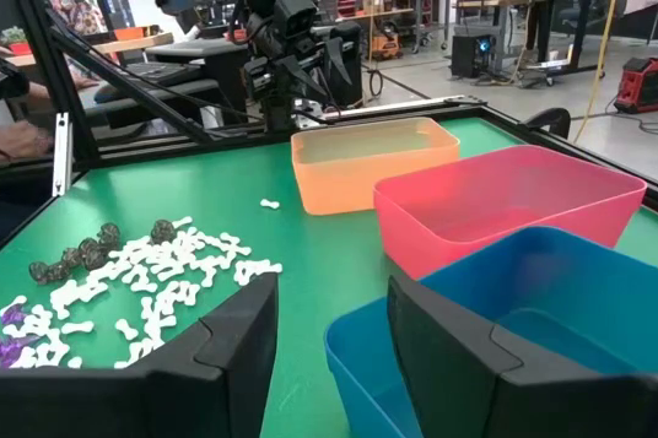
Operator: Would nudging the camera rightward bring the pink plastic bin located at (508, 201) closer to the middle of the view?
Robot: Yes.
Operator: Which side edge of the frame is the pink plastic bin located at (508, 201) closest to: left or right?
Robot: Right.
